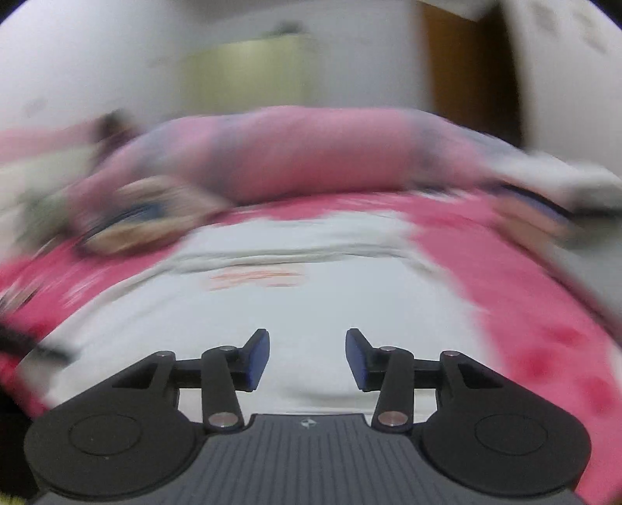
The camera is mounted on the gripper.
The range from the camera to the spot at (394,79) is 2102 mm.
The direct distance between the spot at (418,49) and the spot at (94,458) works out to 2925 mm.
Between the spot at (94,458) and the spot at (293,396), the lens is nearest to the spot at (94,458).
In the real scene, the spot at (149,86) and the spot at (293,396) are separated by 2209 mm, point to point.
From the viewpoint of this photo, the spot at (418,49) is 1919 mm away.
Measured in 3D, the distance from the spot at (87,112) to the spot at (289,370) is 1730 mm.
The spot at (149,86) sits 1524 mm from the camera.
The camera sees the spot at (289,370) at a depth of 231 mm.
